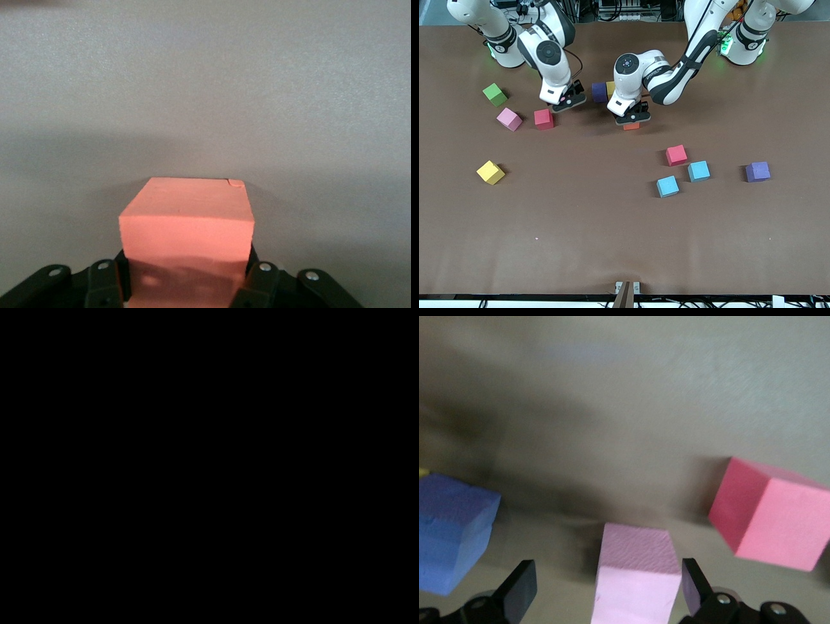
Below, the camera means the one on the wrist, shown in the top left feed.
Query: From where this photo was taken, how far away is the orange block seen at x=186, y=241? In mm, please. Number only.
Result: 113
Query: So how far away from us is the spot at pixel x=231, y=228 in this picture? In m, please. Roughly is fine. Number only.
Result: 0.11
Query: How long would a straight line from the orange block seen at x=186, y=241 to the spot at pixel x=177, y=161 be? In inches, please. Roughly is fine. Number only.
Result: 3
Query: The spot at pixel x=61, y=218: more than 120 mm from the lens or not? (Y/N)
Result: Y.
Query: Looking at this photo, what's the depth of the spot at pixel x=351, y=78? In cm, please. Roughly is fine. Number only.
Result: 16
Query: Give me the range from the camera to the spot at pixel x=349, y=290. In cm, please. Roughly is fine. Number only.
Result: 18
